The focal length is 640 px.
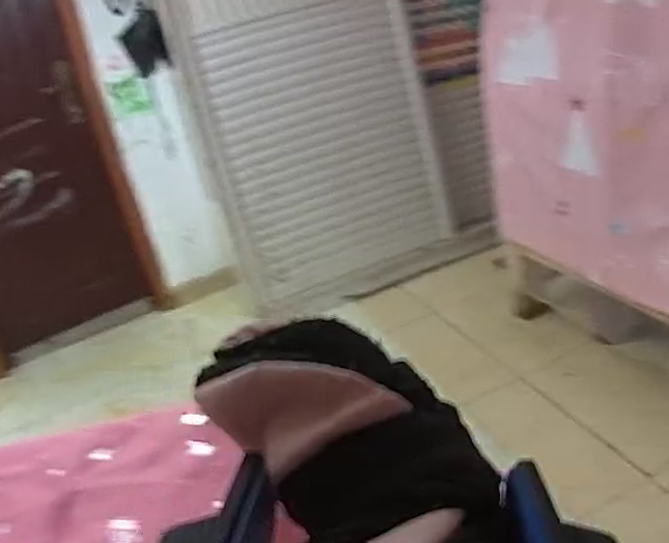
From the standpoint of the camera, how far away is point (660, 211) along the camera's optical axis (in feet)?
3.823

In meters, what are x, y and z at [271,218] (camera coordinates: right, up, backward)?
(-0.208, 0.176, -2.092)

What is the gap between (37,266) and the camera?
248.4cm

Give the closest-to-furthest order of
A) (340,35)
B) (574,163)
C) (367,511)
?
(367,511) < (574,163) < (340,35)

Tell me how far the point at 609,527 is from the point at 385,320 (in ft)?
3.637

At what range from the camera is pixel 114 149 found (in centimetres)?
241.7

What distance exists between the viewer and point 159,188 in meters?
2.531

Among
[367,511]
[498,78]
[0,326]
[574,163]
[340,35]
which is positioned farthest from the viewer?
[0,326]

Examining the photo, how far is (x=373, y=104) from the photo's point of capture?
207.9 centimetres

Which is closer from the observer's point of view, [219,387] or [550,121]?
[219,387]

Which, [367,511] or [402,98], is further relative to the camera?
[402,98]

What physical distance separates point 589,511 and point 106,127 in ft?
7.092

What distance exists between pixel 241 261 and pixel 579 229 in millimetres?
1116

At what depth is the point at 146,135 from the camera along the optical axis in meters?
2.449

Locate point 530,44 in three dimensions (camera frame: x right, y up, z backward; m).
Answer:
(0.459, 0.555, -1.419)

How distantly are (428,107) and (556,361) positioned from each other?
1.029 metres

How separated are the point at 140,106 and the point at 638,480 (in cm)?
216.6

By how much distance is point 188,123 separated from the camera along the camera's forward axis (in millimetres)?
1967

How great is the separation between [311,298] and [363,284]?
19.1 cm

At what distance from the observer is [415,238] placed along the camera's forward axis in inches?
89.70

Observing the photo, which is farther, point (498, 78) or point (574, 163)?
point (498, 78)

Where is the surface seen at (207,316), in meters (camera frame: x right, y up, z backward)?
(-0.492, -0.170, -2.448)

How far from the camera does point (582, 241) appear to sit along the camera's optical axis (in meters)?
1.408
